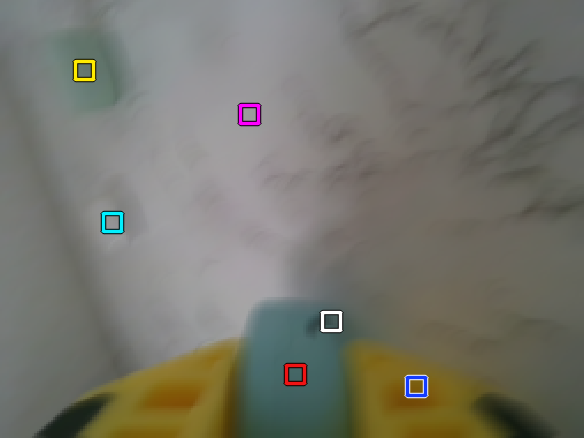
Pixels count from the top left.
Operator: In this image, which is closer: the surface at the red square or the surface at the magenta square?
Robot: surface at the red square
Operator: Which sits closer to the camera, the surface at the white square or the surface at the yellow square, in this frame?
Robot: surface at the white square
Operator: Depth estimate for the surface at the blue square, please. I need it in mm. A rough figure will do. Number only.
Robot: 70
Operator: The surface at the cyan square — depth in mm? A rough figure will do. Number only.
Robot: 265
